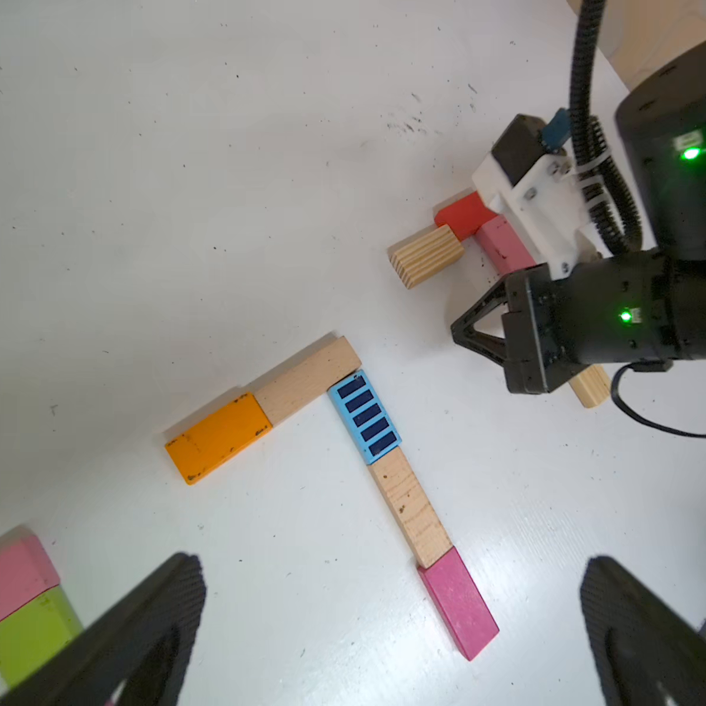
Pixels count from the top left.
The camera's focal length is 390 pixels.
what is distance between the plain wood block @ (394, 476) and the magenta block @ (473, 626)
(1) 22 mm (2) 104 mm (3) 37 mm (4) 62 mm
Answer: 2
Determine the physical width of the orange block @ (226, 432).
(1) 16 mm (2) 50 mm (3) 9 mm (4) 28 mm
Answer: 4
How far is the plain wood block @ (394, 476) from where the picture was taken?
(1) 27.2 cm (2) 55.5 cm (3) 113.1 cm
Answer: 1
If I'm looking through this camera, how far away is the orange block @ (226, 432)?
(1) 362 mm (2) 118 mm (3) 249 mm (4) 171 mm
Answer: 3
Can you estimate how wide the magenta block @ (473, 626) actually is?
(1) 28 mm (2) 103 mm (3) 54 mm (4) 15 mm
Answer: 1
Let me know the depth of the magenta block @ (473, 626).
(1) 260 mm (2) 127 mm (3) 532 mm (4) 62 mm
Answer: 1
